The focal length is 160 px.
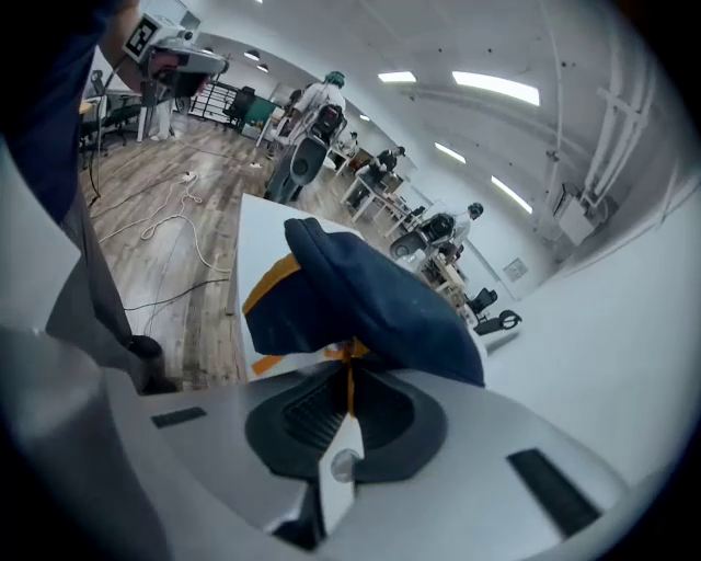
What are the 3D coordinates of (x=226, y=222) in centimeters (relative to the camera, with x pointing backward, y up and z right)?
(-127.5, 50.4, -114.4)

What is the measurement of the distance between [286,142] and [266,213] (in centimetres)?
155.2

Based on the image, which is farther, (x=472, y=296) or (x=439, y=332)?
(x=472, y=296)

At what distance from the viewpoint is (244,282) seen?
1.043 ft

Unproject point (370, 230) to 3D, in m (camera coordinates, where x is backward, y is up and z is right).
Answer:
(-3.467, 1.011, 0.451)

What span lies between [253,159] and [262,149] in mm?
961

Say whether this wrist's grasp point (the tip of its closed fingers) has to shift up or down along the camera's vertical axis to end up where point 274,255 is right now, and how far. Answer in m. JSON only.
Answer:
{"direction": "up", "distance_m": 0.111}

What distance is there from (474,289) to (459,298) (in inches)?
20.21

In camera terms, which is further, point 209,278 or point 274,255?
point 209,278

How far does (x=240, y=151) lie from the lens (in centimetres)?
228.0

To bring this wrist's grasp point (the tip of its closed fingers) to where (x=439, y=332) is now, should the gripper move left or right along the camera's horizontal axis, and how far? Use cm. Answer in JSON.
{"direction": "right", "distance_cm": 5.4}

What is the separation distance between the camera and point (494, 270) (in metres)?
3.662

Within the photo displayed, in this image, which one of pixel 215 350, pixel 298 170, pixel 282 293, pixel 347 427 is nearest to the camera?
pixel 282 293

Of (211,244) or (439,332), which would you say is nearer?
(439,332)

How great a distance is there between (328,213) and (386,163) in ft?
5.620

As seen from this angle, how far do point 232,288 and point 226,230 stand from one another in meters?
0.857

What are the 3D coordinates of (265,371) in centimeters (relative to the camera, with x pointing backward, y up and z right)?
(-24.0, -16.1, -14.3)

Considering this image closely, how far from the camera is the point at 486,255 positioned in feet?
12.481

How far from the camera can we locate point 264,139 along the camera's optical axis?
3.359 m

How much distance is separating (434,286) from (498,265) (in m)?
2.002

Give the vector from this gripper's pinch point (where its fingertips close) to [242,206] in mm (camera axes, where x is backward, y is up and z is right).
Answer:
(-344, 280, -337)

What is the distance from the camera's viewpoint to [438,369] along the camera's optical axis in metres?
0.073

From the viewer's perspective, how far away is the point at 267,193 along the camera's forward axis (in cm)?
158.0

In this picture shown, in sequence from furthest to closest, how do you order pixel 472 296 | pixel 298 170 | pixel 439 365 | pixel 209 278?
pixel 472 296
pixel 298 170
pixel 209 278
pixel 439 365

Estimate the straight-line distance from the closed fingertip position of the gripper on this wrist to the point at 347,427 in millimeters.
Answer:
277

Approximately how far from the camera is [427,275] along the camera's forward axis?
13.187 ft

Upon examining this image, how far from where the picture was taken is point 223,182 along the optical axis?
1.559 metres
